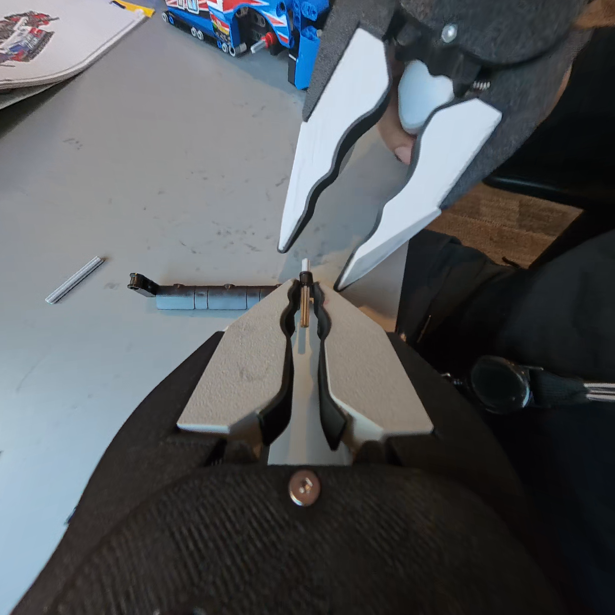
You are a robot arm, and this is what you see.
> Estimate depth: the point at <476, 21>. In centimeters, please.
About 9.8 cm from the camera.
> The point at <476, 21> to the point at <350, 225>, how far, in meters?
approx 0.110 m
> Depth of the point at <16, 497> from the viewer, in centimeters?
I'd say 12.8 cm.
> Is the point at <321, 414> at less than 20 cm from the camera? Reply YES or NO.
YES
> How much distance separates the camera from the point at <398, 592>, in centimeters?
It's 3.8 cm away.
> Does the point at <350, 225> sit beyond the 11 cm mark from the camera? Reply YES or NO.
YES
